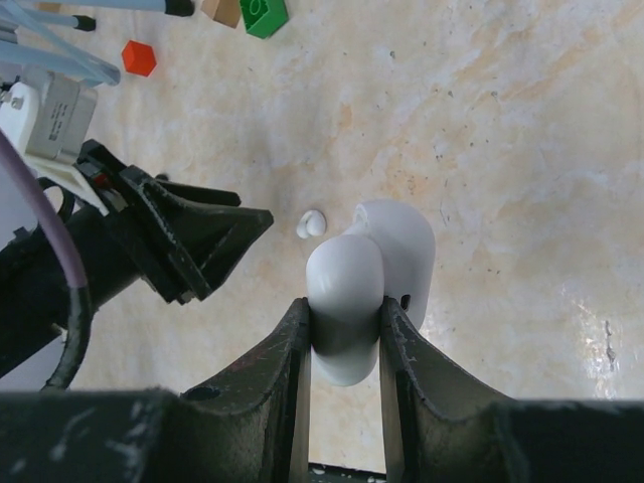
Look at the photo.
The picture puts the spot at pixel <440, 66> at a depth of 11.1 inches.
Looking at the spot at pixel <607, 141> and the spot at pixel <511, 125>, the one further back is the spot at pixel <511, 125>.
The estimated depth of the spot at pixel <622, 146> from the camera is 8.4 inches.
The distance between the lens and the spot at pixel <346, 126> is 13.3 inches.
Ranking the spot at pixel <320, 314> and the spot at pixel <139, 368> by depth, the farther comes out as the spot at pixel <139, 368>.
